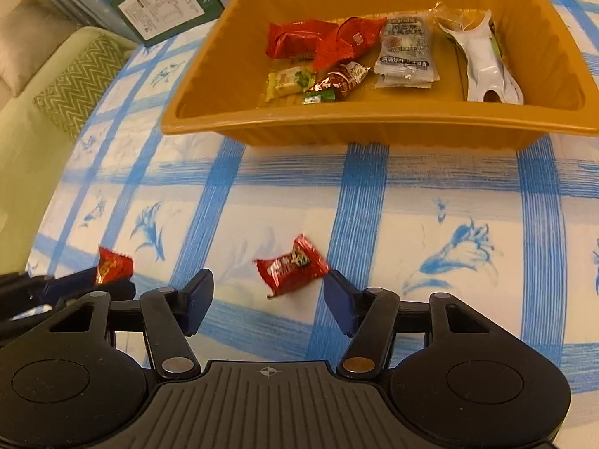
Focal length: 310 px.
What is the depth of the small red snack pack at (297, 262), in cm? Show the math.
Real size ≈ 3.5 cm
Edges: (264, 281), (317, 252)
Size in the image = √((317 − 264)² + (281 − 252)²) = 60 px
Distance from the camera = focal length × real size ÷ size in the image = 310 × 3.5 ÷ 60 = 18.1 cm
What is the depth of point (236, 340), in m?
0.178
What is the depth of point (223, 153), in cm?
26.2
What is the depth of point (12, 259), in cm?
94.9
